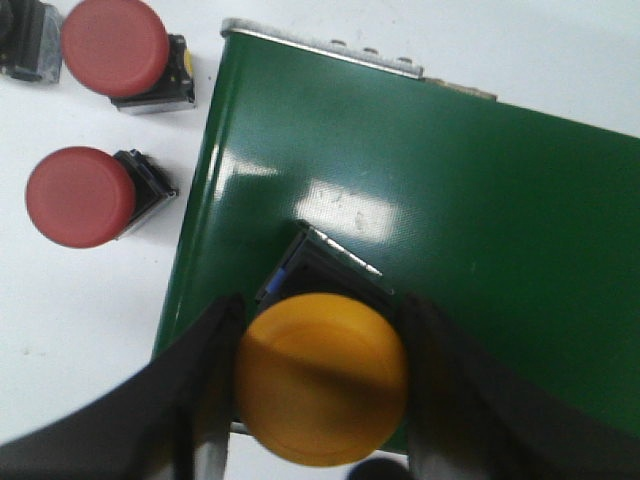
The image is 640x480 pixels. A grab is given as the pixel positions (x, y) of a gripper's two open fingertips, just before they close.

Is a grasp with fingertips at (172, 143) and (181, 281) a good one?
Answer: No

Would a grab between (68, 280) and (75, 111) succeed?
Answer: Yes

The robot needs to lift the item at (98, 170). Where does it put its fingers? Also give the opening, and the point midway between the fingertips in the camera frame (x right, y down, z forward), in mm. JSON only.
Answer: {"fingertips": [[102, 126], [107, 267]], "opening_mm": 59, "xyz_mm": [-92, -9, 209]}

